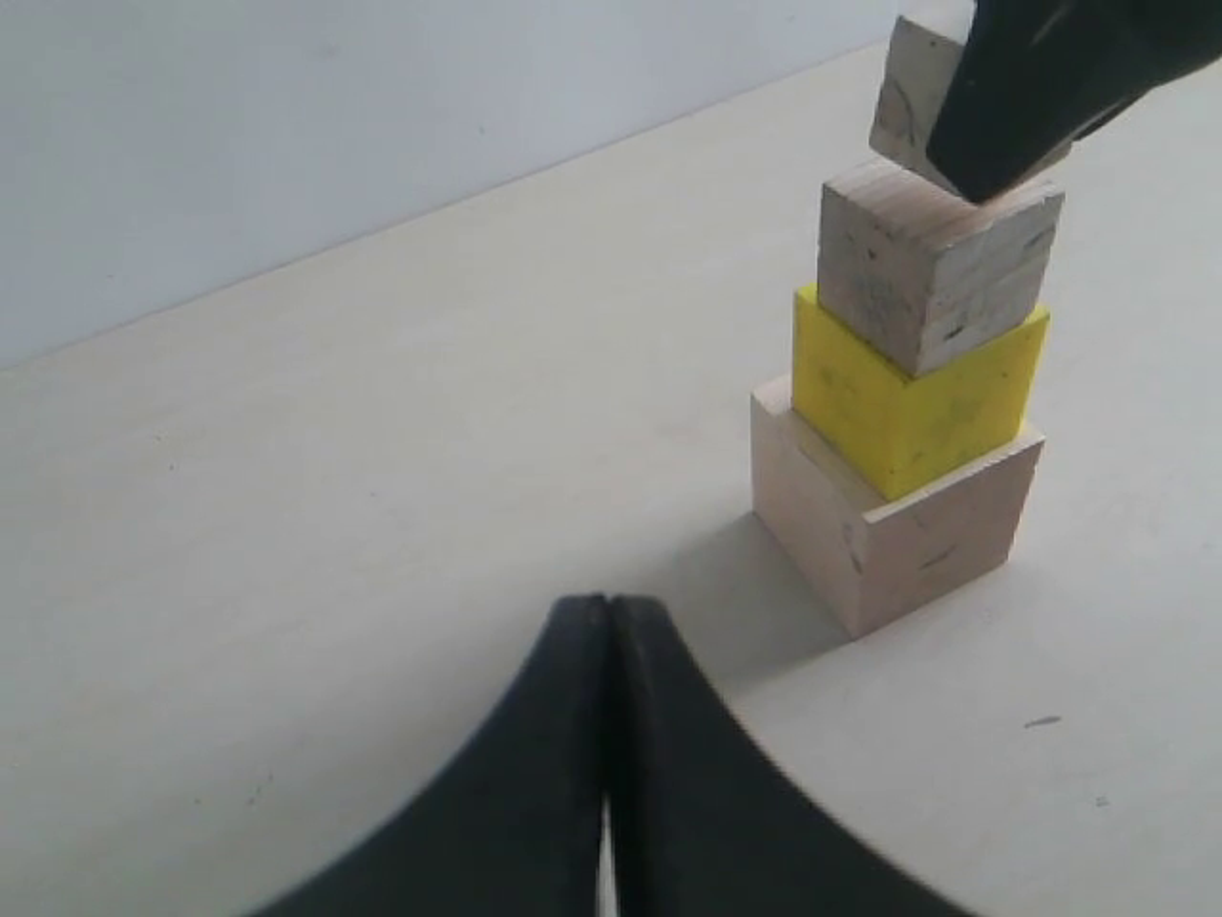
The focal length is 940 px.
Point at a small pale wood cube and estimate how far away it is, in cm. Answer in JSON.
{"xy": [871, 554], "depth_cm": 34.9}
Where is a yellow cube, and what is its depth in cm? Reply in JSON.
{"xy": [902, 428], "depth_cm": 31.1}
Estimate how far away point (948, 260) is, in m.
0.266
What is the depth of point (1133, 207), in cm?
56.6
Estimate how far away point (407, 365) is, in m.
0.543
